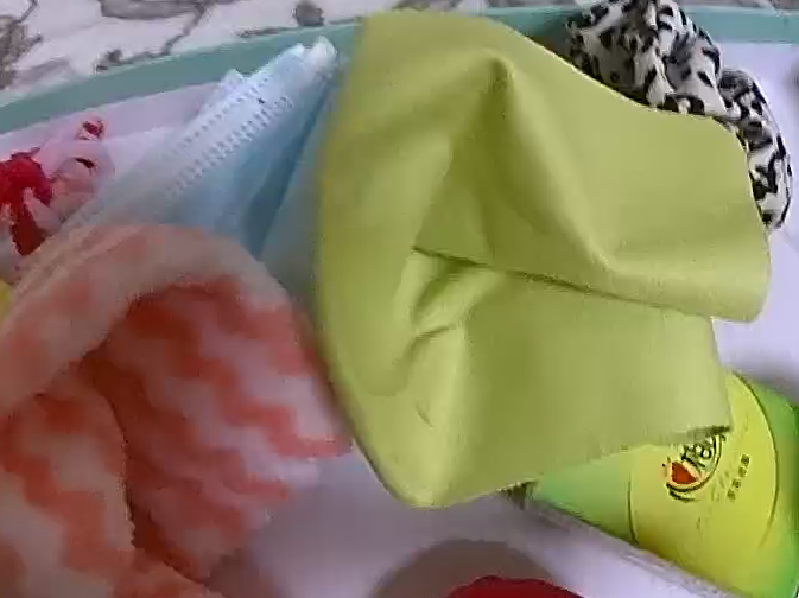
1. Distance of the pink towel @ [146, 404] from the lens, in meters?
~0.134 m.
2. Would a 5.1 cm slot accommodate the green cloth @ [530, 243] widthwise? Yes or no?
No.
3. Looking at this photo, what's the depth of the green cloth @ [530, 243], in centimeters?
~13.2 cm.
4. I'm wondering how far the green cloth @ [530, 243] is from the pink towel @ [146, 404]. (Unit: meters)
~0.081 m.
